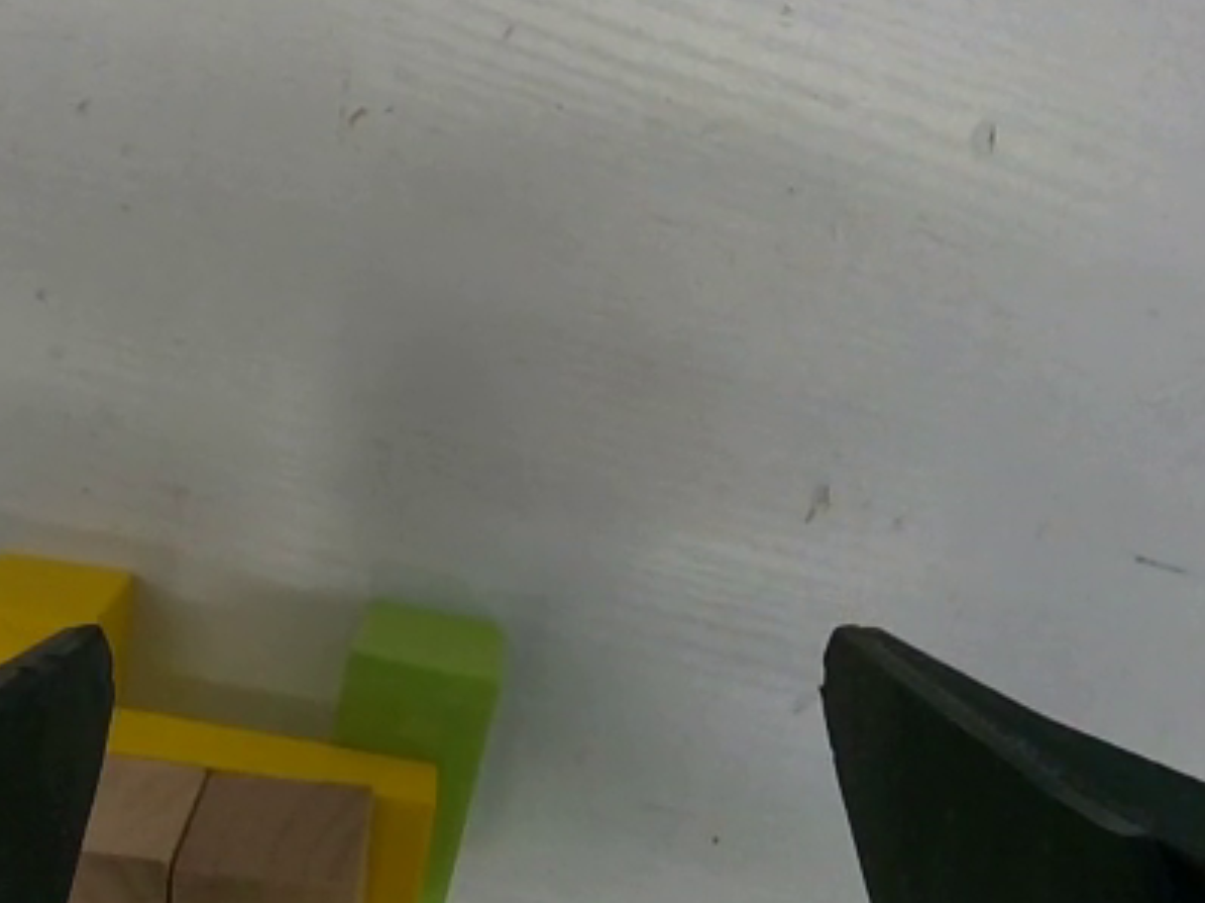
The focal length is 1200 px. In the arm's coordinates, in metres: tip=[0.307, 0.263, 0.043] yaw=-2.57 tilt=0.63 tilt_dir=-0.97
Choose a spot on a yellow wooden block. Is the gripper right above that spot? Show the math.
Yellow wooden block: pixel (13, 604)
Where the gripper would land: (484, 513)
Offset right in the picture ≈ -0.074 m
Offset up in the picture ≈ -0.010 m
Picture right, in the arm's axes = (cos(yaw), sin(yaw)) = (cos(-2.57), sin(-2.57)) = (-0.841, -0.541)
Picture up, in the arm's axes = (-sin(yaw), cos(yaw)) = (0.541, -0.841)
Move = offset right * picture right + offset up * picture up = -0.074 * (-0.841, -0.541) + (-0.010) * (0.541, -0.841) = (0.057, 0.048) m
Target = tip + move = (0.307, 0.263) + (0.057, 0.048) = (0.364, 0.311) m
Distance to move = sqrt(0.057^2 + 0.048^2) = 0.075 m
Lined up (within 0.02 m)? 0.075 >= 0.02, so no
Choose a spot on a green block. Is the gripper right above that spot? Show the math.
Green block: pixel (422, 668)
Where the gripper would land: (484, 513)
Offset right in the picture ≈ -0.009 m
Offset up in the picture ≈ -0.019 m
Picture right, in the arm's axes = (cos(yaw), sin(yaw)) = (cos(-2.57), sin(-2.57)) = (-0.841, -0.541)
Picture up, in the arm's axes = (-sin(yaw), cos(yaw)) = (0.541, -0.841)
Move = offset right * picture right + offset up * picture up = -0.009 * (-0.841, -0.541) + (-0.019) * (0.541, -0.841) = (-0.003, 0.021) m
Target = tip + move = (0.307, 0.263) + (-0.003, 0.021) = (0.304, 0.284) m
Distance to move = sqrt((-0.003)^2 + 0.021^2) = 0.021 m
Lined up (within 0.02 m)? 0.021 >= 0.02, so no
